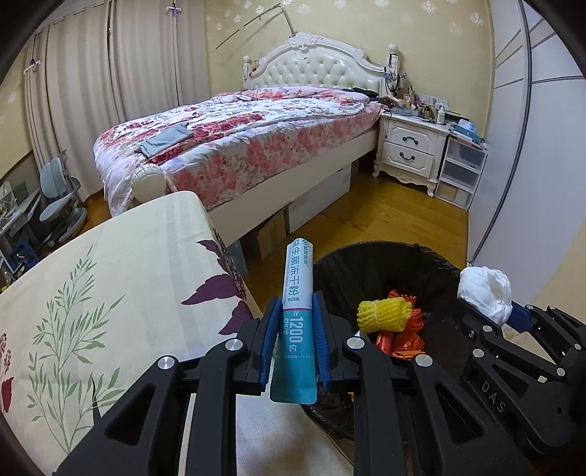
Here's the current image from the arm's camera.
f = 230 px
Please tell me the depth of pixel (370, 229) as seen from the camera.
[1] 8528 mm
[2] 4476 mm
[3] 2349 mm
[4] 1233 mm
[4]
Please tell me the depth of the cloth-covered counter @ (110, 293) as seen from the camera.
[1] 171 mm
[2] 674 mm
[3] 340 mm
[1]
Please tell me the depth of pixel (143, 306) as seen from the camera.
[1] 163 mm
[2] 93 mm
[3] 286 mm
[1]
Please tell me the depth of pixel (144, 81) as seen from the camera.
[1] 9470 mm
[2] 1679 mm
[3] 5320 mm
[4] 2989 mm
[2]
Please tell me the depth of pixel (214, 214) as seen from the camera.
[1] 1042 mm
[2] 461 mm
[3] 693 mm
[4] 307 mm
[3]
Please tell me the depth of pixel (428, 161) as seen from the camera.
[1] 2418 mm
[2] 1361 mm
[2]
